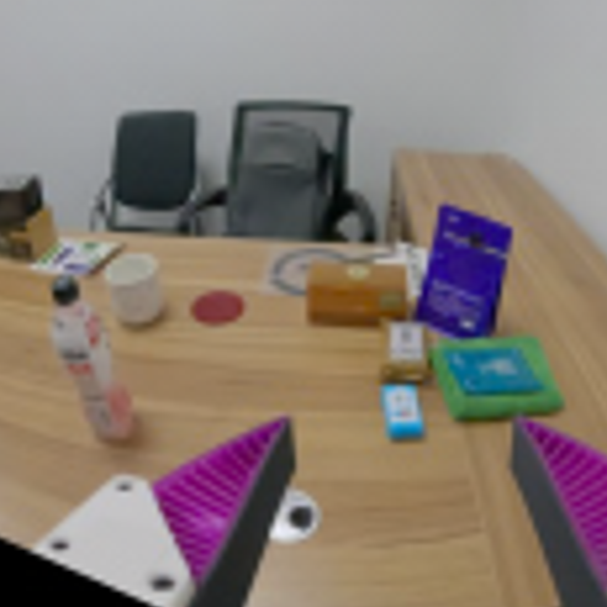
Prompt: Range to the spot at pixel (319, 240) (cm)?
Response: Depth: 156.9 centimetres.

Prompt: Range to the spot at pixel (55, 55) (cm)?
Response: Depth: 177.0 centimetres.

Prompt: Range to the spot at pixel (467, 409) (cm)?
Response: Depth: 53.3 centimetres.

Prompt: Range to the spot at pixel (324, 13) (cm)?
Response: Depth: 161.7 centimetres.

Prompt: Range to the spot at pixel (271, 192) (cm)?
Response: Depth: 148.4 centimetres.

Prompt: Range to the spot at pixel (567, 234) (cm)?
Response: Depth: 99.7 centimetres.

